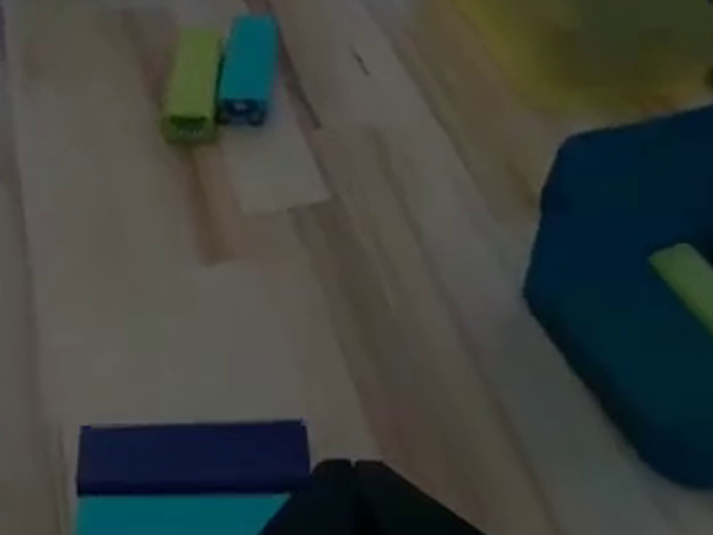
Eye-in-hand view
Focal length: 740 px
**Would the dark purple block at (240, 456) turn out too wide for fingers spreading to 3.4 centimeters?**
no

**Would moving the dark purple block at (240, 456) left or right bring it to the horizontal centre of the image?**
right

